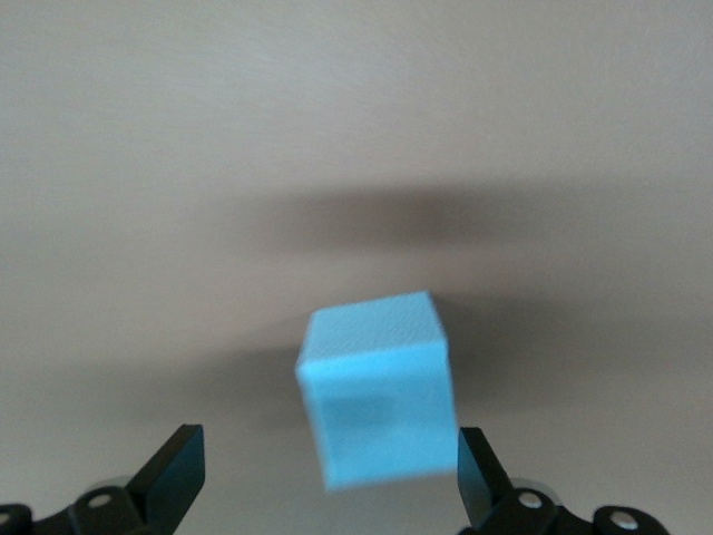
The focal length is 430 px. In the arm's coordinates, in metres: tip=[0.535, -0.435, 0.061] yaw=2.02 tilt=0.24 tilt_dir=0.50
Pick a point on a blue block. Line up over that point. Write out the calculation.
Blue block: pixel (379, 390)
Spot straight below the gripper: (333, 426)
Offset right in the picture: about 0.018 m
Offset up in the picture: about 0.016 m
Picture right, in the arm's axes = (cos(yaw), sin(yaw)) = (cos(2.02), sin(2.02)) = (-0.434, 0.901)
Picture up, in the arm's axes = (-sin(yaw), cos(yaw)) = (-0.901, -0.434)
Move = offset right * picture right + offset up * picture up = 0.018 * (-0.434, 0.901) + 0.016 * (-0.901, -0.434) = (-0.022, 0.009) m
New position = tip + move = (0.535, -0.435) + (-0.022, 0.009) = (0.513, -0.426) m
Length of the move = sqrt((-0.022)^2 + 0.009^2) = 0.024 m
Lined up before moving (within 0.02 m)? 0.024 >= 0.02, so no
